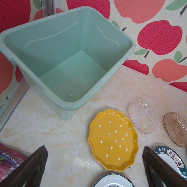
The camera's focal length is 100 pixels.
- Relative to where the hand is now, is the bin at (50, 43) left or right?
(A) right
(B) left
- B
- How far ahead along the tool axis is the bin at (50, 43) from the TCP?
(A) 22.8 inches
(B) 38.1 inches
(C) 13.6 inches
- C
